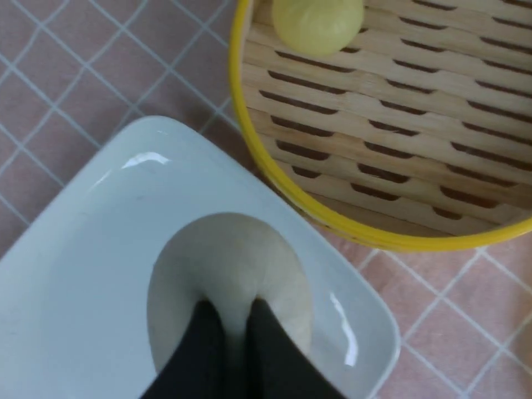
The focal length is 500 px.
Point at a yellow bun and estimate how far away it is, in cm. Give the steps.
Pixel: (316, 24)
Opposite edges: (275, 27), (359, 27)
Span in the image = 359 - 275 = 84 px
True span ≈ 5.2 cm
Distance from the camera = focal length · true span / span in the image = 500 · 5.2 / 84 = 31.0 cm
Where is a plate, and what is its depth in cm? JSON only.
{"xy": [52, 326], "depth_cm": 36.7}
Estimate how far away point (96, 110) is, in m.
0.384
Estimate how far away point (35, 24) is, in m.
0.400
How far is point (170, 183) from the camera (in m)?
0.360
